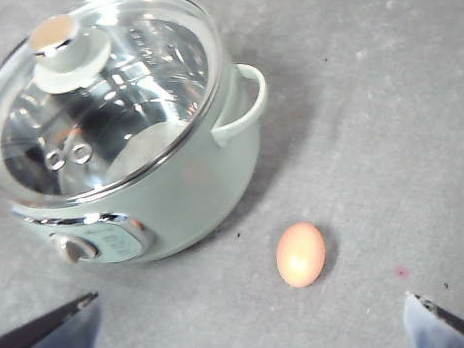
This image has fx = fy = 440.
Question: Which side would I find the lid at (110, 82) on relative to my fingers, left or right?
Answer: left

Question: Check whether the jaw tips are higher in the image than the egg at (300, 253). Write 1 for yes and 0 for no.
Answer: 0

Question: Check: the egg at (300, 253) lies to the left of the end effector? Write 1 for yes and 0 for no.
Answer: 0

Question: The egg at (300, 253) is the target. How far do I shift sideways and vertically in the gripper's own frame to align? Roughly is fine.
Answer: right by 3 cm; down by 9 cm

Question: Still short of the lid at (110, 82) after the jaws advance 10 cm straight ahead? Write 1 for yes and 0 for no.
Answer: 1

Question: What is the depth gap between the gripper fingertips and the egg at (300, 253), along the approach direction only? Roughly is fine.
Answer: about 23 cm

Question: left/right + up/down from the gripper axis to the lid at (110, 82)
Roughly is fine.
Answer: left by 15 cm; up by 4 cm

